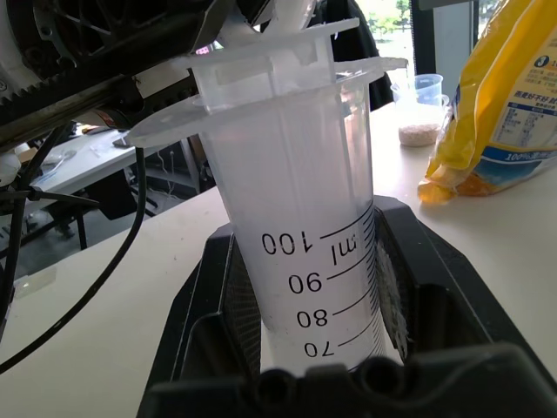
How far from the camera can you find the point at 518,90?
0.293 meters

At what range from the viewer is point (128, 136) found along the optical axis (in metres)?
0.070

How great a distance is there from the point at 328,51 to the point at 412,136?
1.606ft

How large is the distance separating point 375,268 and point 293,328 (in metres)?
0.025

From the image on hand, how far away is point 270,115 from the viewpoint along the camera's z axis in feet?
0.204

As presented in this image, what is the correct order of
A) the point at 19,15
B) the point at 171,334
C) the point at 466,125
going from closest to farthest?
the point at 171,334, the point at 19,15, the point at 466,125

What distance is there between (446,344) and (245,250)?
0.146ft

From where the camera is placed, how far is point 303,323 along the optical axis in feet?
0.265

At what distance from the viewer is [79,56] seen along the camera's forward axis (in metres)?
0.084

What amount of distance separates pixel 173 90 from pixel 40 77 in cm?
3.4

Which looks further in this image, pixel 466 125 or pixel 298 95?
pixel 466 125

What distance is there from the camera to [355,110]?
2.63 inches

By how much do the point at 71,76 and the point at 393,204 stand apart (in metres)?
0.084

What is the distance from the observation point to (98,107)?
96 mm

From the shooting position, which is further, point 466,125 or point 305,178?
point 466,125

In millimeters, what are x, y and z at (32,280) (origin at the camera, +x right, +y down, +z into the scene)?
(-296, 89, 417)

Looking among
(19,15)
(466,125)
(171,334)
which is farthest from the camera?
(466,125)

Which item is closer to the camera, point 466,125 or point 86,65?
point 86,65

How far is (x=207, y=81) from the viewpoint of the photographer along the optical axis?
63 millimetres

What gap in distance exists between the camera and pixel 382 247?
0.257 ft

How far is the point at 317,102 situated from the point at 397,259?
34 millimetres

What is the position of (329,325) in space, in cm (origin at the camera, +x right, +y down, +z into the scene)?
(1.3, 2.8, 8.1)

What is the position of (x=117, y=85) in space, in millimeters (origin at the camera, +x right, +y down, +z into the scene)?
(-40, -31, 87)
